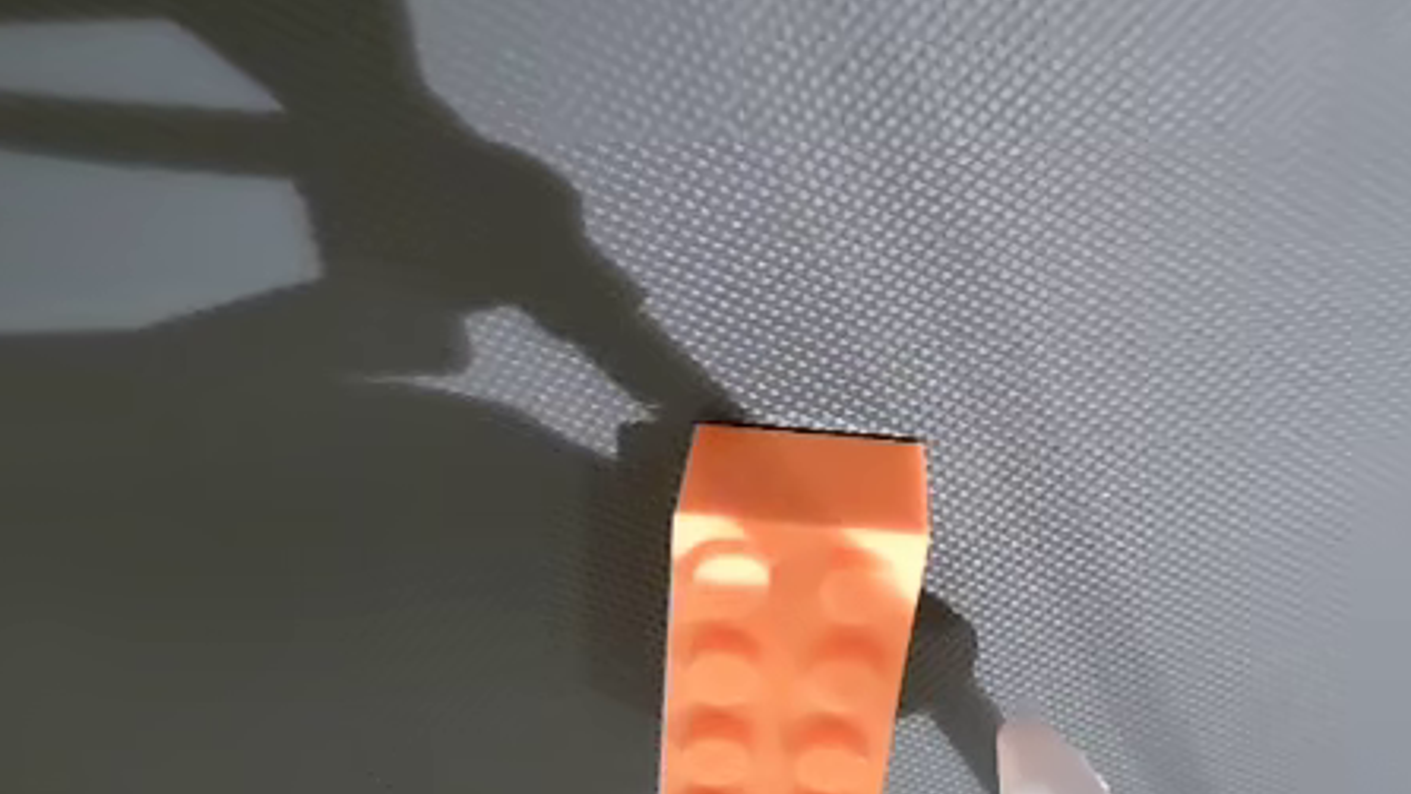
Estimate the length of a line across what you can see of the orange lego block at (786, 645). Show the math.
Actual span ≈ 2.0 cm
Endpoints: (668, 639), (905, 652)
Span in pixels = √((905 - 668)² + (652 - 639)²) = 237 px
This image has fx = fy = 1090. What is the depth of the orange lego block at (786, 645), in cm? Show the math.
Depth = focal length · actual span / span in pixels = 1090 · 2.0 / 237 = 9.2 cm
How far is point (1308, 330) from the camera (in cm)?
9.7
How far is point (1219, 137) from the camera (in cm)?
8.9
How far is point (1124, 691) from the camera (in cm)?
11.4
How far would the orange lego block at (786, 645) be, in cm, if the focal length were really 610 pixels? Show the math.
Depth = focal length · actual span / span in pixels = 610 · 2.0 / 237 = 5.1 cm
